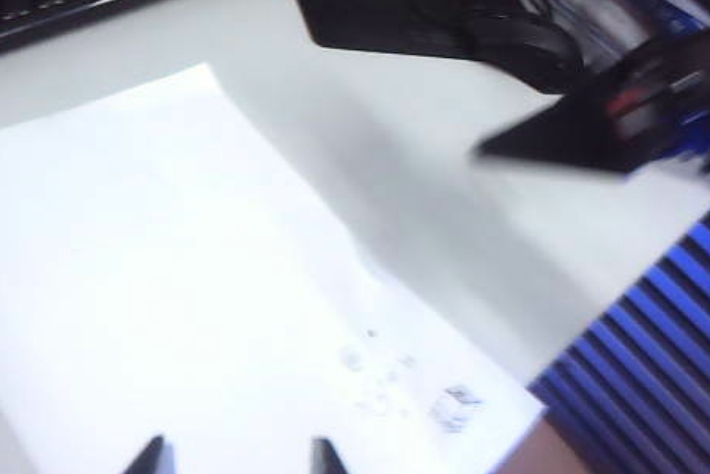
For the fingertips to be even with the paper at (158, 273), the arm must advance 9.0 in.
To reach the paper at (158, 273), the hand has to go left.
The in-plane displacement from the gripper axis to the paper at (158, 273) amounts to 2.8 in to the left and 5.8 in down.
